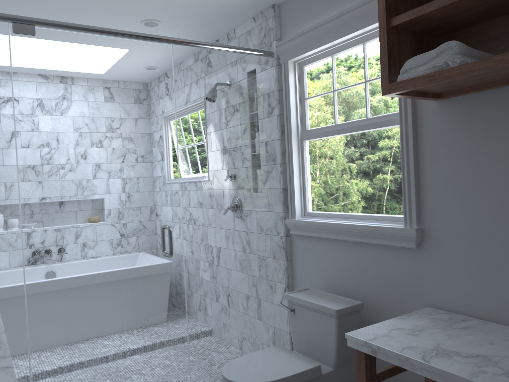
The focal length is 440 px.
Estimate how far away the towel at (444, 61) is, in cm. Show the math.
Edges: (397, 80), (492, 54)
Physical size ≈ 38.0 cm
Size in pixels = √((492 − 397)² + (80 − 54)²) = 98 px
Distance from the camera = focal length × physical size / size in pixels = 440 × 38.0 / 98 = 170.6 cm
